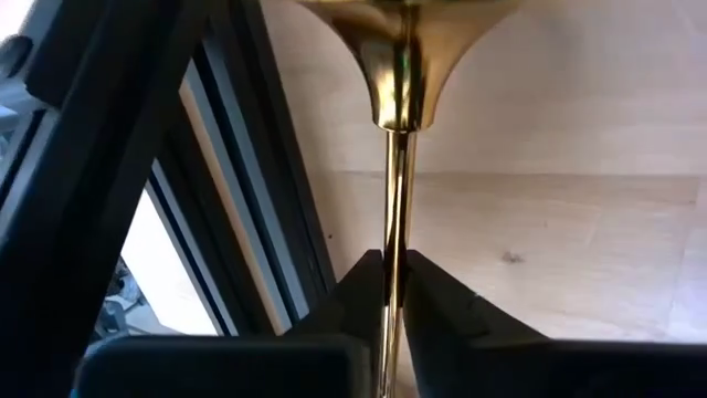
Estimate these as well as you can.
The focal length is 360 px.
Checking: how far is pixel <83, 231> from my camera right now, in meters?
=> 0.070m.
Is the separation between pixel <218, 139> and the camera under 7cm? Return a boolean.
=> False
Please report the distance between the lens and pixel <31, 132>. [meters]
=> 0.067m.
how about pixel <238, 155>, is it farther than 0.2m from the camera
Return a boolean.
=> False
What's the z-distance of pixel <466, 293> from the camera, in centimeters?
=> 7.5cm.
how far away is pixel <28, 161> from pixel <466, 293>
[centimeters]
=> 8.8cm.
